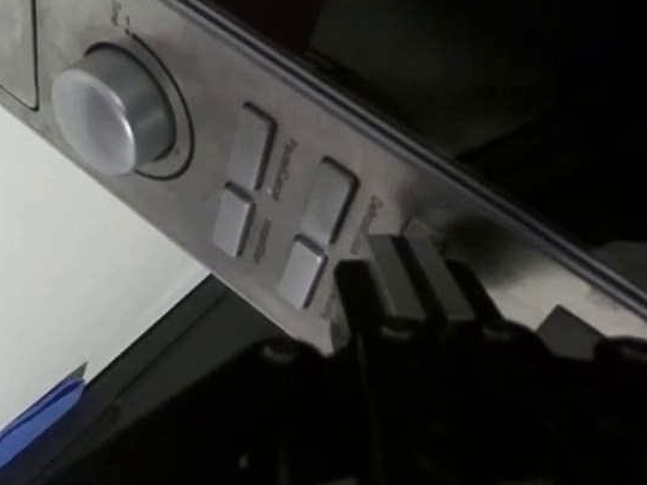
Work out how far the point at (370,219) is from the camera's viewpoint. (Unit: centimetres)
Answer: 17.4 cm.
What's the range from the camera to the point at (125,157), in centimetres?
Answer: 19.7 cm.
How far is the point at (433,246) from me, looking through this camera, in centimetres?
Answer: 16.4 cm.
Tell me which of the point at (221,66) and the point at (90,418) is more distant from the lens.
Answer: The point at (90,418).
I'm wondering how far the point at (433,246) is from the point at (370,219). (Unit: centimetres)
Answer: 1.5 cm.
how far apart the point at (125,157) and the point at (146,6)
(Unit: centimetres)
Answer: 3.6 cm.
Camera-to-point at (146,6) range, in centimetres?
Answer: 17.9 cm.
The point at (90,418) to the point at (221,66), how far, in centimetres?
Answer: 38.5 cm.
